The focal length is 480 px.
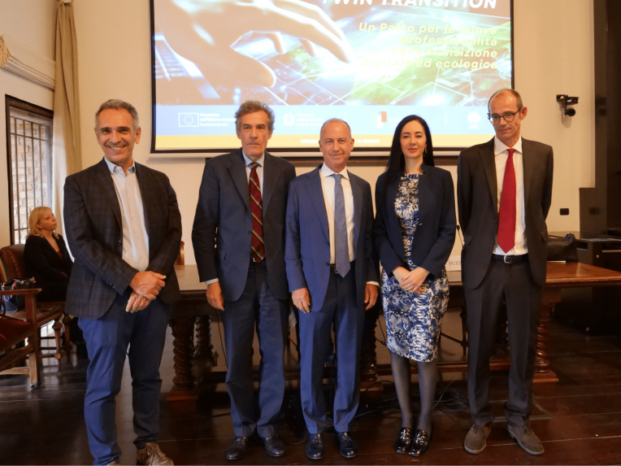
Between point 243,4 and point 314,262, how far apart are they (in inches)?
154

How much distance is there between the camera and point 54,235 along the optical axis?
453cm

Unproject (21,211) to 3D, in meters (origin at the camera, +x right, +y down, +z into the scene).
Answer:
(-2.80, -0.21, 4.69)

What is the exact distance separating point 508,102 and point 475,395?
4.91 feet

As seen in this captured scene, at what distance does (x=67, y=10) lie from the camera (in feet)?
16.7

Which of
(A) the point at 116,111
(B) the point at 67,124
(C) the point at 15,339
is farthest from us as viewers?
(B) the point at 67,124

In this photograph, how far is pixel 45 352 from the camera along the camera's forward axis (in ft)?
14.0

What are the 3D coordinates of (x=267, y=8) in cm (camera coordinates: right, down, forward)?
(-46, -242, 520)

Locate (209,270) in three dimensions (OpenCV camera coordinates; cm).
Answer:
(-50, 18, 236)

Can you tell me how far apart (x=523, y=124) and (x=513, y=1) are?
138 cm

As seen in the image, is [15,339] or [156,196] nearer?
[156,196]

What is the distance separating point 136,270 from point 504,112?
6.20ft

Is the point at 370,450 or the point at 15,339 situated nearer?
the point at 370,450

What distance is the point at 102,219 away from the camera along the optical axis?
6.99 feet

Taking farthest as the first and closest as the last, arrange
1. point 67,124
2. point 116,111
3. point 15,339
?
1. point 67,124
2. point 15,339
3. point 116,111

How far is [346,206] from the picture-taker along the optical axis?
94.1 inches

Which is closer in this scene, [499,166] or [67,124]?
[499,166]

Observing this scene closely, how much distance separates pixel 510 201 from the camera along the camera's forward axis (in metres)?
2.39

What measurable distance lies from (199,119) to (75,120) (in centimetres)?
130

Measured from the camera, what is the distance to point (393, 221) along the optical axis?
7.88 ft

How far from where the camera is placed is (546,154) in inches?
95.6

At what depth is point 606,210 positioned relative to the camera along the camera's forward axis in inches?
207

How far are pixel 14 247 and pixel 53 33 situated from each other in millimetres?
2453
